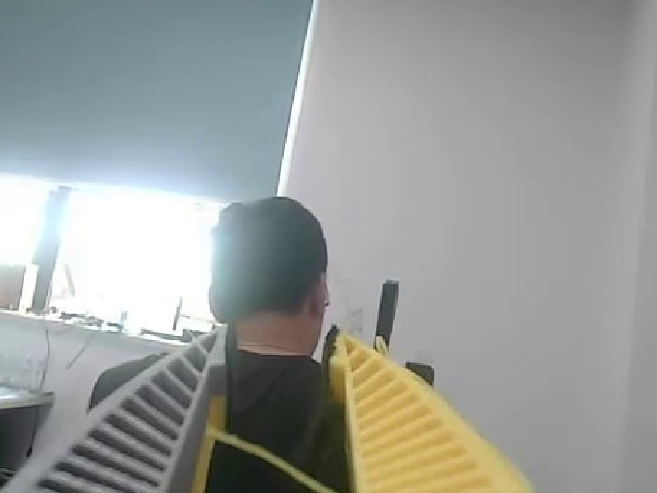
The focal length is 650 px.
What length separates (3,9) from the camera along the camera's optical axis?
2363 millimetres

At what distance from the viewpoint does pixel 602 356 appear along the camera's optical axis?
1674mm

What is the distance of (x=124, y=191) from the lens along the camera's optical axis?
2.12 m

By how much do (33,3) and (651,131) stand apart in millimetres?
2092

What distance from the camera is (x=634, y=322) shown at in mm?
1552

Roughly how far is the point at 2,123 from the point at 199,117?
29.64 inches

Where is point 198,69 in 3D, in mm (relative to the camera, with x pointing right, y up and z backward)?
(-434, 588, -2141)

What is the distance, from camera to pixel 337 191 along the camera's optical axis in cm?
193.2

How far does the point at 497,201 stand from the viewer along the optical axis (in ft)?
6.01

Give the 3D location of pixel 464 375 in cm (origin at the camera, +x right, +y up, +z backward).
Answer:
(35.7, -33.8, -175.8)

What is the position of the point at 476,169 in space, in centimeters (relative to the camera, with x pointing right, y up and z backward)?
(41.7, 21.8, -186.0)

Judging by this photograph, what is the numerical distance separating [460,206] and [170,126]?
97.3 cm

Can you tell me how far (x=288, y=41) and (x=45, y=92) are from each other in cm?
89.3

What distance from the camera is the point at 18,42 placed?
2.32 metres

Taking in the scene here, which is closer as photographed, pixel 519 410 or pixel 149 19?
pixel 519 410

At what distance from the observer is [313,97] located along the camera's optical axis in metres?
2.01

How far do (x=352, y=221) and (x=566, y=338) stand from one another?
2.124 feet

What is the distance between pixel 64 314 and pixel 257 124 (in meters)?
0.91

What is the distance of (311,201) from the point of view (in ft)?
6.37
